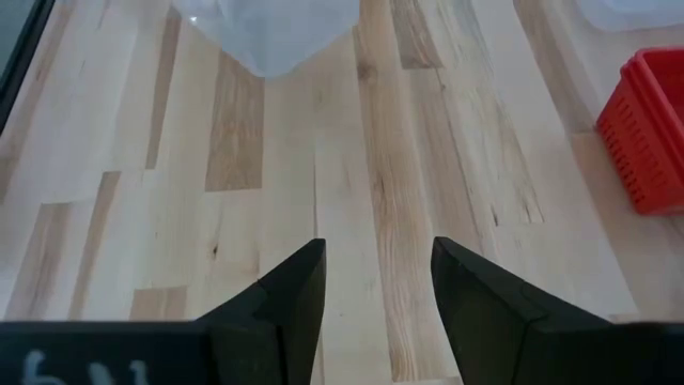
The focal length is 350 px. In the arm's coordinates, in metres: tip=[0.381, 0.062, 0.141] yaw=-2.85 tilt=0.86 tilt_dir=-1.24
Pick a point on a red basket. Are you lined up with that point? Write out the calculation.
Red basket: pixel (639, 124)
Going straight down, the gripper lands at: (372, 327)
Gap right in the picture ≈ 0.195 m
Gap up in the picture ≈ 0.128 m
Picture right, in the arm's axes = (cos(yaw), sin(yaw)) = (cos(-2.85), sin(-2.85)) = (-0.958, -0.287)
Picture up, in the arm's axes = (-sin(yaw), cos(yaw)) = (0.287, -0.958)
Move = gap right × picture right + gap up × picture up = 0.195 × (-0.958, -0.287) + 0.128 × (0.287, -0.958) = (-0.150, -0.179) m
Target = tip + move = (0.381, 0.062) + (-0.150, -0.179) = (0.231, -0.117) m
Length of the move = √((-0.150)² + (-0.179)²) = 0.234 m
Lined up (within 0.02 m)? 0.234 ≥ 0.02, so no
